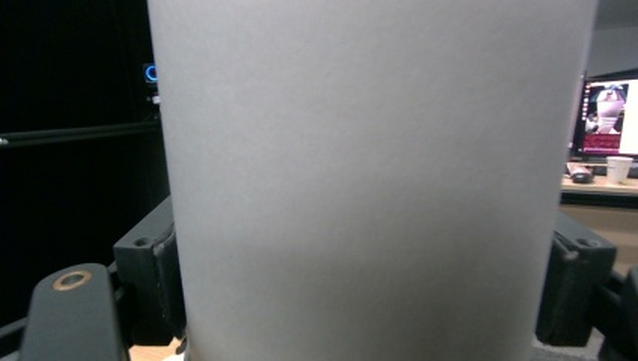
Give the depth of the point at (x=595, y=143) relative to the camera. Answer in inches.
61.1 in.
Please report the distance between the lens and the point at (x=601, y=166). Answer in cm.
It's roughly 143.4 cm from the lens.
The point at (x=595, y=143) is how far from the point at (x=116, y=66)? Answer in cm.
Best guess: 210.8 cm.
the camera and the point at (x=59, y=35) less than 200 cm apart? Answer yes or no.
Yes
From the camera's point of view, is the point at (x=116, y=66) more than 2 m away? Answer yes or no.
No
